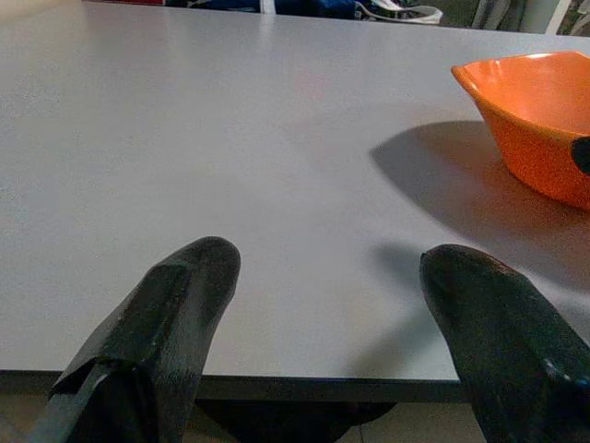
> How far is the spot at pixel column 163, row 242 from me, looking through this camera? Use inches. Roughly is fine. Say it as you would aloud.
seven inches
> Does the camera see the spot at pixel column 45, row 206 at a greater distance than the spot at pixel column 280, row 377? Yes or no?
yes
> As seen in the photo, which lies farther from the camera: the spot at pixel column 480, row 413 or the spot at pixel column 14, row 101?
the spot at pixel column 14, row 101
> In this picture, how far from the camera is the spot at pixel column 248, row 189? Use inches. Roughly is fine. Say it as you would aloud.
nine inches
> How far from the camera would you say the spot at pixel column 276, row 381 is? Use inches. Roughly is fine. Say it as you would aloud.
five inches
> Distance, the spot at pixel column 480, row 413 to the spot at pixel column 280, row 377? Use inches. Roughly is fine. Say it as you would aloud.
three inches
> Taking depth into account, what's the distance between the spot at pixel column 276, row 381 and the spot at pixel column 45, row 206? Use inches. Roughly is fine. Say it as you would aloud.
six inches
> Give the 3D distance separating the spot at pixel column 14, row 101 and the spot at pixel column 248, row 189. Use inches. Roughly is fine. Say it as you would aloud.
ten inches
